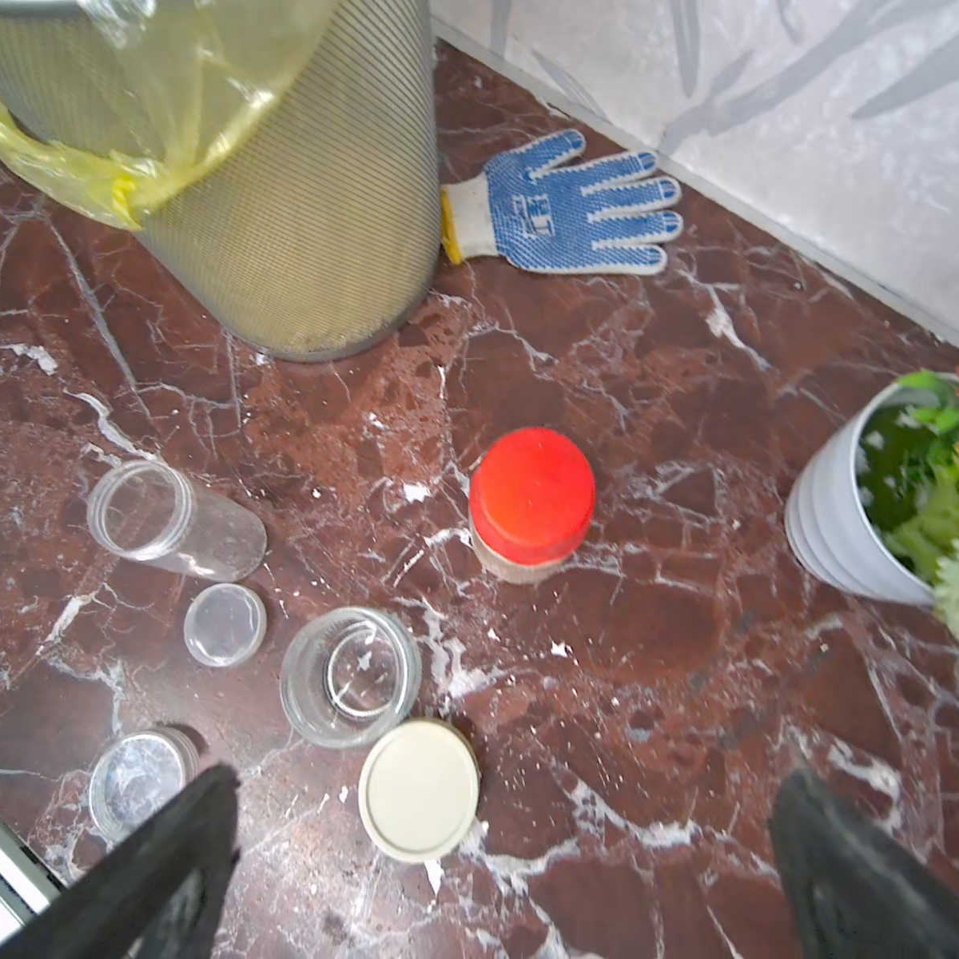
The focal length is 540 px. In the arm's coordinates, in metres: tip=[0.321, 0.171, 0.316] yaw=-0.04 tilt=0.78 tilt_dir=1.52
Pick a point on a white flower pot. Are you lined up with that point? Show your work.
White flower pot: at (832, 514)
Where the gripper would land if it went straight down: (500, 702)
Offset right in the picture: about 0.205 m
Offset up in the picture: about 0.107 m
Picture right, in the arm's axes = (cos(yaw), sin(yaw)) = (cos(-0.04), sin(-0.04)) = (0.999, -0.040)
Picture up, in the arm's axes = (-sin(yaw), cos(yaw)) = (0.040, 0.999)
Move = offset right * picture right + offset up * picture up = 0.205 * (0.999, -0.040) + 0.107 * (0.040, 0.999) = (0.209, 0.099) m
Goal = tip + move = (0.321, 0.171) + (0.209, 0.099) = (0.530, 0.270) m
Distance to move = sqrt(0.209^2 + 0.099^2) = 0.231 m
Lined up (within 0.02 m)? 0.231 >= 0.02, so no
